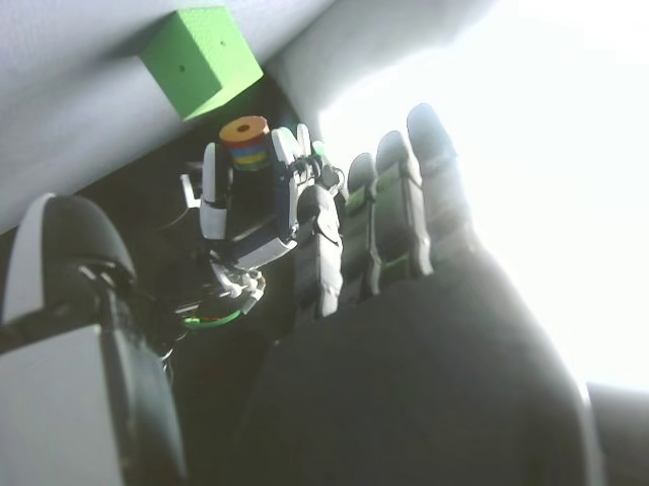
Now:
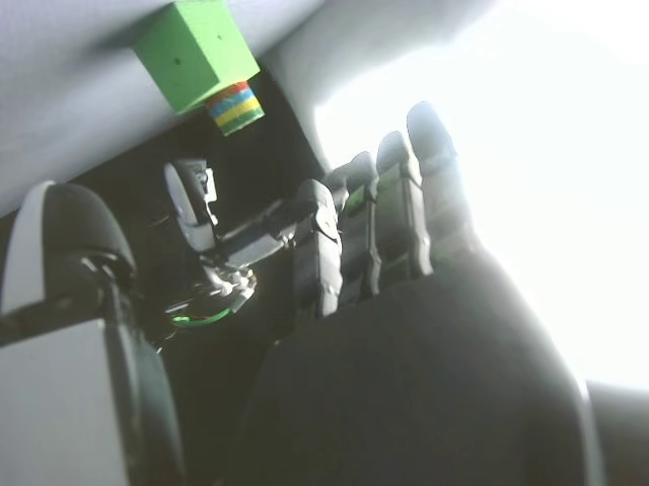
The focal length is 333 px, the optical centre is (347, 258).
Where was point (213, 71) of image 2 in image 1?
[216, 77]
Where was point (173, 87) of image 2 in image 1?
[178, 94]
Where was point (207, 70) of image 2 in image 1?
[210, 76]
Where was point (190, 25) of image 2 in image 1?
[193, 33]
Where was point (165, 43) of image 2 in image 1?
[170, 50]
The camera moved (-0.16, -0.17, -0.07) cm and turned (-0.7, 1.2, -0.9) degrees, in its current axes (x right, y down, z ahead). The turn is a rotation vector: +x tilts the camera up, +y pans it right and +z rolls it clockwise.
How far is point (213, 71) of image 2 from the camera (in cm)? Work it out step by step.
In image 1: (216, 77)
Lens distortion: small
Corrected for the turn = (216, 77) rotated by (0.7, -1.2, 0.9) degrees = (210, 68)
Shift in x = 210 - 213 = -3 px, too small to triangulate
Estimated depth: about 25.6 cm
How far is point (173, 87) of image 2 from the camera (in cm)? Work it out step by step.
In image 1: (178, 94)
Lens distortion: small
Corrected for the turn = (178, 94) rotated by (0.7, -1.2, 0.9) degrees = (171, 84)
Shift in y = 84 - 87 = -3 px, too small to triangulate
Estimated depth: about 27.5 cm
